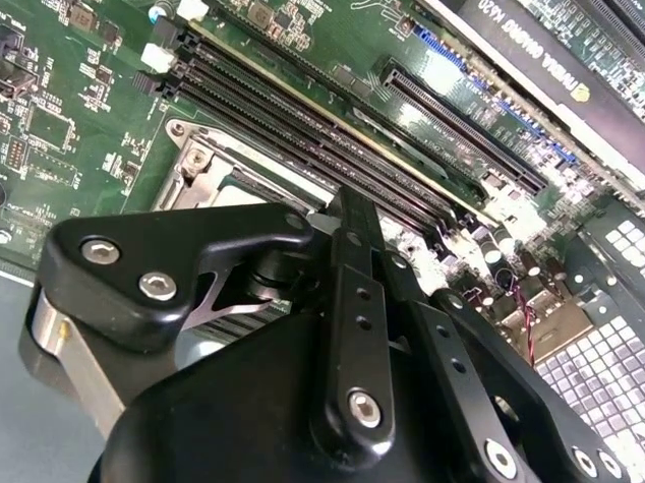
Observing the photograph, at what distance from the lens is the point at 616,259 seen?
0.599ft

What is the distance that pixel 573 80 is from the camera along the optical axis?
9.3 cm

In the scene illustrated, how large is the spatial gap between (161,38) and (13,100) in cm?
7.7

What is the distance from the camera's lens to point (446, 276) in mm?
223

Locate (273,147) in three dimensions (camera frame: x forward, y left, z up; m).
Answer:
(0.171, 0.021, 0.040)

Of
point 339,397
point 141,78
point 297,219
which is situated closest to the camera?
point 339,397

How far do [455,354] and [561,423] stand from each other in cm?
2.6

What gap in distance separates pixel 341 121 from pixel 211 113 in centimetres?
5.8

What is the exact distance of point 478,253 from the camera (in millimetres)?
214

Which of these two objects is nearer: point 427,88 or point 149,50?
point 149,50

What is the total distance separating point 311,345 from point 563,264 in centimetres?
19.1

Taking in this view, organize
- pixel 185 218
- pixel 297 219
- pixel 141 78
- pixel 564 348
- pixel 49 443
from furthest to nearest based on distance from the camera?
pixel 564 348 > pixel 49 443 > pixel 141 78 > pixel 297 219 > pixel 185 218

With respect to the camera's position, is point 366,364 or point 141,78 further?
point 141,78

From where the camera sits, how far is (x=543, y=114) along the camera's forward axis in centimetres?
9.7

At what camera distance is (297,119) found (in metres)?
0.164

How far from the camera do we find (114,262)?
0.233 feet

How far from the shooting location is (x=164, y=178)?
183 millimetres

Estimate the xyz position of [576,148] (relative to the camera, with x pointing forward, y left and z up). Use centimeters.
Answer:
(10.1, -6.4, 2.3)

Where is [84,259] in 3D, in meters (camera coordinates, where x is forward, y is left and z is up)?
(0.069, 0.041, -0.003)

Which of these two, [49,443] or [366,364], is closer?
[366,364]

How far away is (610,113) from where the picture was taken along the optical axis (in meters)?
0.097

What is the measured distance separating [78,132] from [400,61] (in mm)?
136

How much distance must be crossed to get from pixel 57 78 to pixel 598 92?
0.182m
